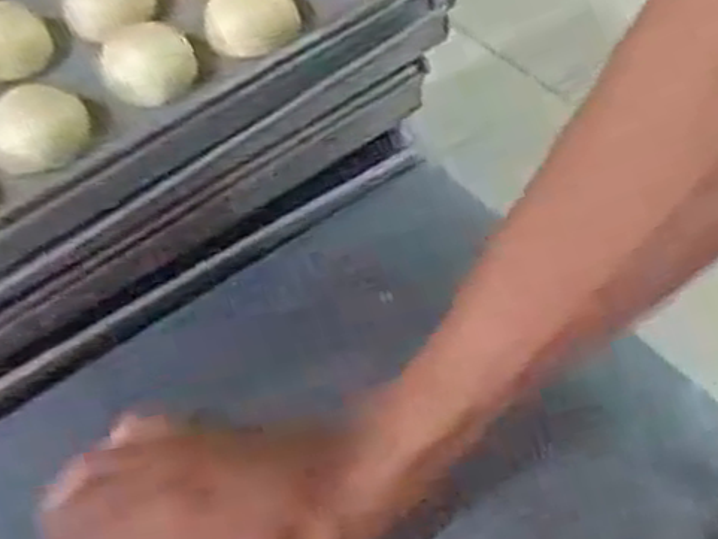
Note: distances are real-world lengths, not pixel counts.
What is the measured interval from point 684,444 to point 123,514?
263 millimetres

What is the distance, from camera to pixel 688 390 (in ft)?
1.683

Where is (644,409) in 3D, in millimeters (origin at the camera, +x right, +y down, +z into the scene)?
(142, 70, 511)

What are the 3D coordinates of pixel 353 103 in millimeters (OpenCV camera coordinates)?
(-3, -93, 599)

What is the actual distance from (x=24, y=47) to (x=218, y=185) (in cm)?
13.7

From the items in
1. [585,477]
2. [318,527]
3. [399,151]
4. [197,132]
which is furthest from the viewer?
[399,151]

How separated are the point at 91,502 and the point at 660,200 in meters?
0.263

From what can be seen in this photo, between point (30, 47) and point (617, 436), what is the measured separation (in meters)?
0.385

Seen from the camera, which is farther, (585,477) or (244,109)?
(244,109)

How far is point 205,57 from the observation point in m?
0.612

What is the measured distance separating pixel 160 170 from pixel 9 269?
0.090m

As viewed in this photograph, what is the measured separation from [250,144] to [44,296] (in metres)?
0.134

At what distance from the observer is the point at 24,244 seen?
0.540 meters

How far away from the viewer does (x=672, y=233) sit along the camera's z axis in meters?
0.363

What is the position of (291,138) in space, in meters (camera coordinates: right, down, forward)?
(-0.036, -0.072, 0.590)

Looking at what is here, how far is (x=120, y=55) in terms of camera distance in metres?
0.582

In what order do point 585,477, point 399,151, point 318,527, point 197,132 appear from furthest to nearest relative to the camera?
point 399,151 → point 197,132 → point 585,477 → point 318,527

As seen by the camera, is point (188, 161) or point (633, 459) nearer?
point (633, 459)

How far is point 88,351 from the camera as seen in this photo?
1.833 ft

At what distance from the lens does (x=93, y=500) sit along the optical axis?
0.446 metres

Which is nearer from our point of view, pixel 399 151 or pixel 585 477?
pixel 585 477

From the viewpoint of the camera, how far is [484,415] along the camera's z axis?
1.379 feet

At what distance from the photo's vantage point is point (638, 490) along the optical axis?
1.617 ft
